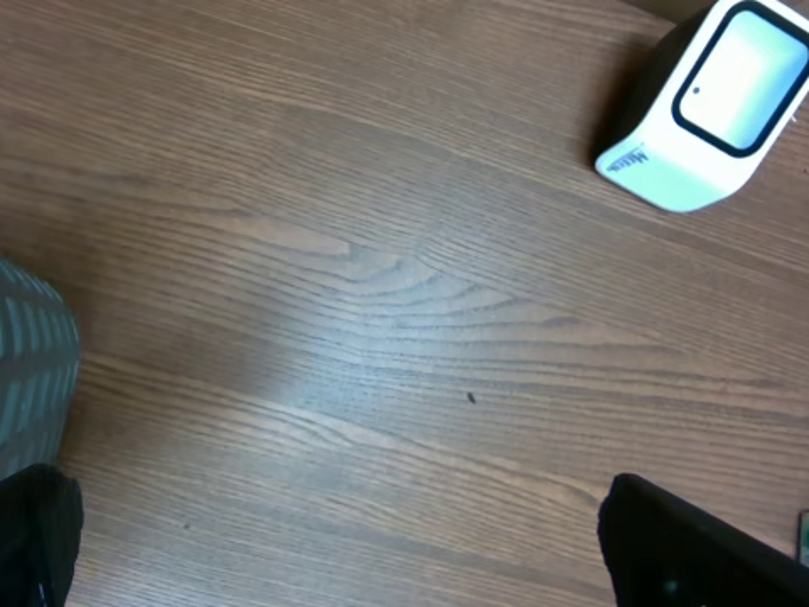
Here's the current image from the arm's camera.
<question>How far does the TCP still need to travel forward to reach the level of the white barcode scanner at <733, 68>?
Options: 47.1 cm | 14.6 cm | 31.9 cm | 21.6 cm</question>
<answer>31.9 cm</answer>
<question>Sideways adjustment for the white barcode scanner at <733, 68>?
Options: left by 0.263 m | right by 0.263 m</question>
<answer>right by 0.263 m</answer>
